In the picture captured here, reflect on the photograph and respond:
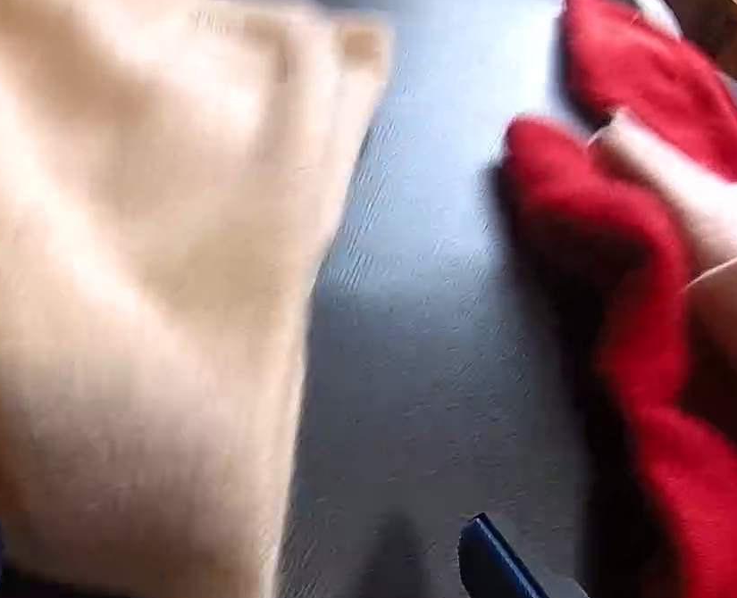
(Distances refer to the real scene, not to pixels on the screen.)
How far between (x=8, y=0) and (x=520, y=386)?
0.692 feet

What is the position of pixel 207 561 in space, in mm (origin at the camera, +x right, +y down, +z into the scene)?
(-30, 53, 98)

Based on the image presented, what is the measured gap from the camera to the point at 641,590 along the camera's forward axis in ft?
0.465

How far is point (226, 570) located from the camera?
0.099 m

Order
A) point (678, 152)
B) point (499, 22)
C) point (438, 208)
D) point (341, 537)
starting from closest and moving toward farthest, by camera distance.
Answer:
point (341, 537)
point (438, 208)
point (678, 152)
point (499, 22)

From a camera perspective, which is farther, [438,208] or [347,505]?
[438,208]

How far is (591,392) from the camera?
177 millimetres

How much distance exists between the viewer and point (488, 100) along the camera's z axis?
256 mm

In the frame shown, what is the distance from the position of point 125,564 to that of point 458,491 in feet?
0.299

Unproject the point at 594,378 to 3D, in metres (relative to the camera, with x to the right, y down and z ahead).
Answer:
(0.080, 0.025, 0.180)

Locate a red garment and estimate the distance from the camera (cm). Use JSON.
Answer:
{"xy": [668, 297], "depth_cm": 16.2}

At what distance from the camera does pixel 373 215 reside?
0.636 ft

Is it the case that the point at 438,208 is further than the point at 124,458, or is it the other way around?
the point at 438,208

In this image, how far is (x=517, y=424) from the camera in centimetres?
16.4

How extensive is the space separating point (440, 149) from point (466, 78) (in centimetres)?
6.6

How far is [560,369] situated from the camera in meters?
0.179

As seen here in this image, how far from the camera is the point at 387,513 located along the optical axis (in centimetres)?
13.9

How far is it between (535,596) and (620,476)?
0.095m
